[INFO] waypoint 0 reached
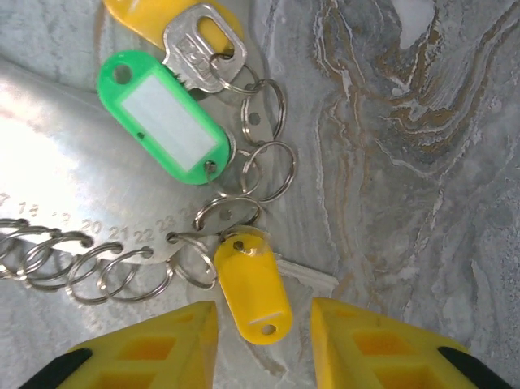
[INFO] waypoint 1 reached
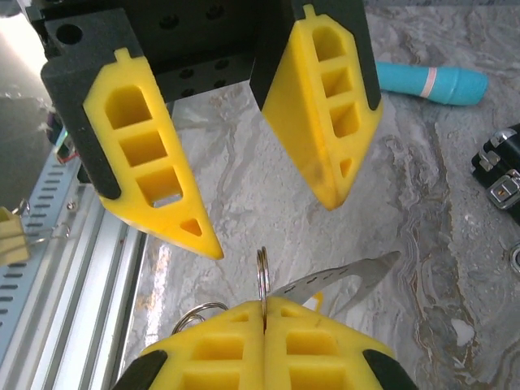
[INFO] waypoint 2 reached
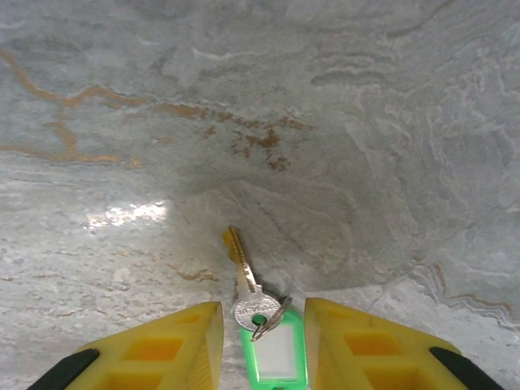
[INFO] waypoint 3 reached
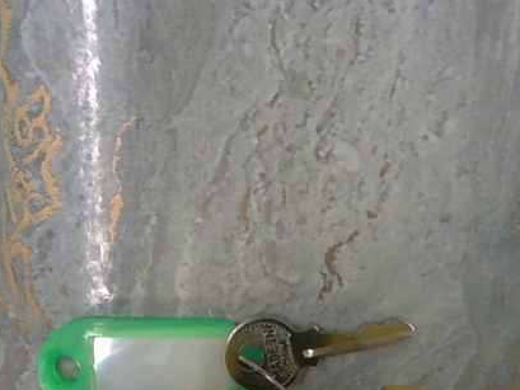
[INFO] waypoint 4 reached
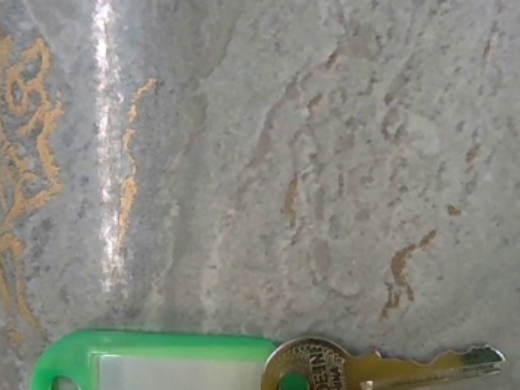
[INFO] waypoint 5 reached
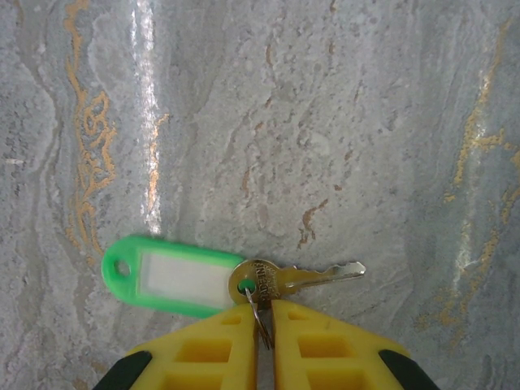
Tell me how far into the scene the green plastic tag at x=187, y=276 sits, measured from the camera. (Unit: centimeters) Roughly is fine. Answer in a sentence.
The green plastic tag at x=187, y=276 is at a depth of 10 centimetres.
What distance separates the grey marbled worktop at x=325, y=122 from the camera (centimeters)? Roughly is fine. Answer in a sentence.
The distance from the camera to the grey marbled worktop at x=325, y=122 is 9 centimetres.
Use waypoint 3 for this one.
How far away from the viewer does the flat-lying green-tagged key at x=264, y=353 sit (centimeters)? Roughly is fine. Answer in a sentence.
The z-distance from the camera to the flat-lying green-tagged key at x=264, y=353 is 10 centimetres.
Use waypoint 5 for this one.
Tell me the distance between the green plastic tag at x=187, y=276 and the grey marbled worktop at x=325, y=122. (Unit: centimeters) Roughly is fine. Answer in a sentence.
The straight-line distance between the green plastic tag at x=187, y=276 and the grey marbled worktop at x=325, y=122 is 6 centimetres.
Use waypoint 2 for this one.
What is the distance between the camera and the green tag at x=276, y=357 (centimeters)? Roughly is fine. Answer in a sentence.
By my estimate, the green tag at x=276, y=357 is 12 centimetres from the camera.
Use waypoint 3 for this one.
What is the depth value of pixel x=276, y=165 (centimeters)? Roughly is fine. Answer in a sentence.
The depth at pixel x=276, y=165 is 10 centimetres.
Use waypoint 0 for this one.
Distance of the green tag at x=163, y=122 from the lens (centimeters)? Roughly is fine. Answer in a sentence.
Along the camera's viewing axis, the green tag at x=163, y=122 is 10 centimetres out.
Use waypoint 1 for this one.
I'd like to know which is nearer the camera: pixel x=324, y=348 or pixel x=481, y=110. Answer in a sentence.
In the comparison between pixel x=324, y=348 and pixel x=481, y=110, the closer to the camera is pixel x=324, y=348.
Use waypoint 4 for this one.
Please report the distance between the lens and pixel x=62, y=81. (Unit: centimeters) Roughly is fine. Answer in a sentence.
Pixel x=62, y=81 sits 10 centimetres from the camera.
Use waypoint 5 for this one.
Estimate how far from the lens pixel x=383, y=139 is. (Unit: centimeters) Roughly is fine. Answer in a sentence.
The camera is separated from pixel x=383, y=139 by 9 centimetres.
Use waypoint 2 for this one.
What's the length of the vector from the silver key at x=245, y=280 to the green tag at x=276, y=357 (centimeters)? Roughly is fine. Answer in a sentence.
Measured in 3D, the distance from the silver key at x=245, y=280 to the green tag at x=276, y=357 is 4 centimetres.
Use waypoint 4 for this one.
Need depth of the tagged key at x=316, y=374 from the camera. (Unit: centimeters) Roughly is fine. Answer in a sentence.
The tagged key at x=316, y=374 sits 9 centimetres from the camera.
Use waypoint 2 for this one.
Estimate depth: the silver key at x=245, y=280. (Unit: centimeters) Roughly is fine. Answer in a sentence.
From the lens, the silver key at x=245, y=280 is about 10 centimetres away.
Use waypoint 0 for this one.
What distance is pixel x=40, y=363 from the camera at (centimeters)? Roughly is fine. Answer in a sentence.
Looking through the camera, pixel x=40, y=363 is about 11 centimetres away.
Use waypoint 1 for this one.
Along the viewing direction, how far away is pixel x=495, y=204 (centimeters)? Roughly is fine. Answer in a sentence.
From the lens, pixel x=495, y=204 is about 33 centimetres away.
